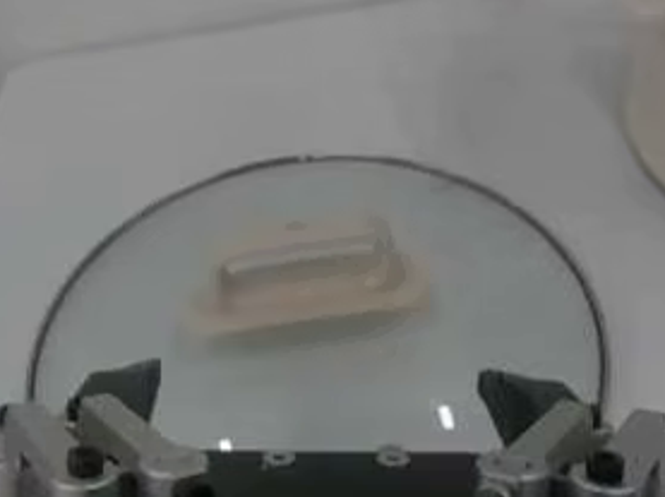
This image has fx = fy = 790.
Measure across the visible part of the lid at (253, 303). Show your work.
Real size ≈ 28.3 cm
Opposite edges: (54, 303), (591, 303)
Size in the image = 591 - 54 = 537 px
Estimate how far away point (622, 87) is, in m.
0.54
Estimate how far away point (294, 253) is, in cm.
36.5
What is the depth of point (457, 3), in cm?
66.9
